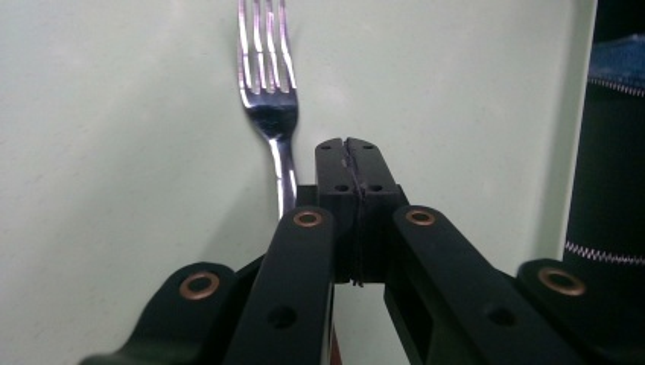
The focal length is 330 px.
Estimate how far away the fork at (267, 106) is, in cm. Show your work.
Actual size ≈ 2.3 cm
Opposite edges: (245, 110), (296, 103)
Apparent size = √((296 − 245)² + (110 − 103)²) = 51 px
Distance from the camera = focal length × actual size / apparent size = 330 × 2.3 / 51 = 14.9 cm
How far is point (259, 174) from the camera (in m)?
0.136
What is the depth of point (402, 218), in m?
0.076
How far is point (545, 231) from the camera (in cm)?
15.9
